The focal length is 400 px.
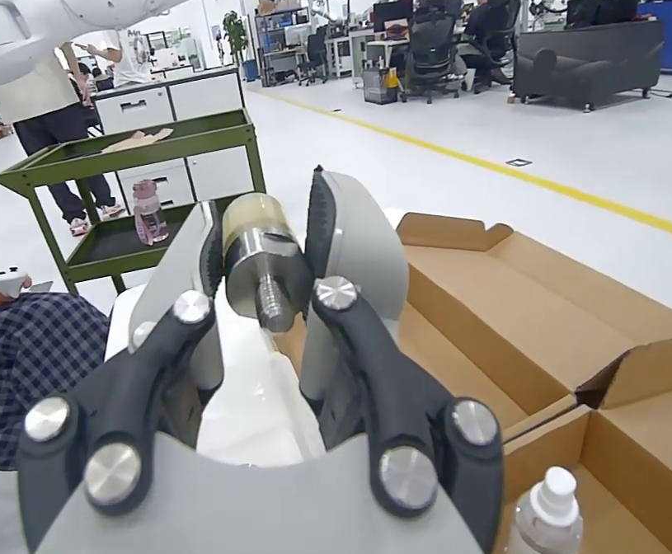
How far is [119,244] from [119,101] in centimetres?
63.7

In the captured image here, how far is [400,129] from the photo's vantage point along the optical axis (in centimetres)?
344.5

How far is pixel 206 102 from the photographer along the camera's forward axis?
1.497 m

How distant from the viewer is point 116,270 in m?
1.114

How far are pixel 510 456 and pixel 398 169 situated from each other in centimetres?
249.8

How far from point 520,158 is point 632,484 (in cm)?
253.9

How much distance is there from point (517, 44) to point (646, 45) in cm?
91.1

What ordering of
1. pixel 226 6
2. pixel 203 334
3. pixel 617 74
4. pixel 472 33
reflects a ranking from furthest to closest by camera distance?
pixel 226 6 → pixel 472 33 → pixel 617 74 → pixel 203 334

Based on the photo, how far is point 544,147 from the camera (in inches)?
103.69

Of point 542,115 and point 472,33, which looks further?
point 472,33

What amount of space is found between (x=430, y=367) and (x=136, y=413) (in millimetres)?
459

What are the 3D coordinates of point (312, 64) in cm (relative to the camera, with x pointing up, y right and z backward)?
(336.2, -38.8, -586.4)

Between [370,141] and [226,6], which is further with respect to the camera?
[226,6]

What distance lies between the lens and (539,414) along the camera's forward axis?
0.363 meters

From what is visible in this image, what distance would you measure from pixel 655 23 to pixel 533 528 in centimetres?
394.7

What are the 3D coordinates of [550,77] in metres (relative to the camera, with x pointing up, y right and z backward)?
(1.616, 1.767, -3.207)

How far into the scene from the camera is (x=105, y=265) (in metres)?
1.098

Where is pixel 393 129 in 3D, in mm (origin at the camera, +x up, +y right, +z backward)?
(1312, 501, -3474)

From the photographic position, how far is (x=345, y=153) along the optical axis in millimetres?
3087

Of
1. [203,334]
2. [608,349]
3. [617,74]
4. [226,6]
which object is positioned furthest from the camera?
[226,6]

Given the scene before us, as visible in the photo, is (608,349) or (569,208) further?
(569,208)

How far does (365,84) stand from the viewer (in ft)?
14.959

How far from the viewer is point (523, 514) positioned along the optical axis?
0.275 metres
